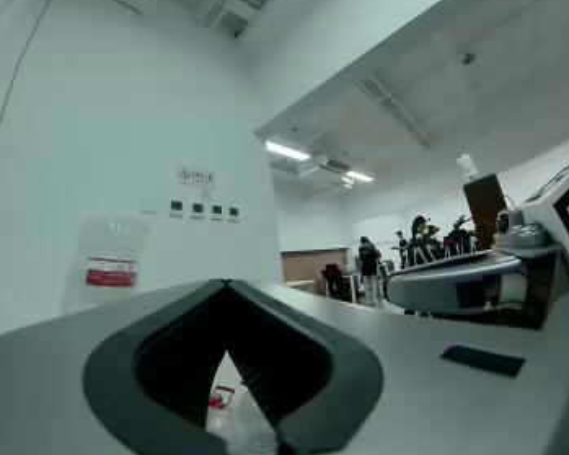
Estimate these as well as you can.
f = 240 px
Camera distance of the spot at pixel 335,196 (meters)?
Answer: About 7.138 meters from the camera.
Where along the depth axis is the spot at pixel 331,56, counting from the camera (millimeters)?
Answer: Approximately 1394 millimeters.
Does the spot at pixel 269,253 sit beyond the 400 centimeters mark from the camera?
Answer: no
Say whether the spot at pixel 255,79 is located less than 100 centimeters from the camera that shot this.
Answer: no
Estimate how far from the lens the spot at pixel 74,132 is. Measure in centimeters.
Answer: The spot at pixel 74,132 sits about 90.2 centimeters away.
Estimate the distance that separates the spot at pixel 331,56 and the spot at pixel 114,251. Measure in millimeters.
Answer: My estimate is 1688 millimeters.
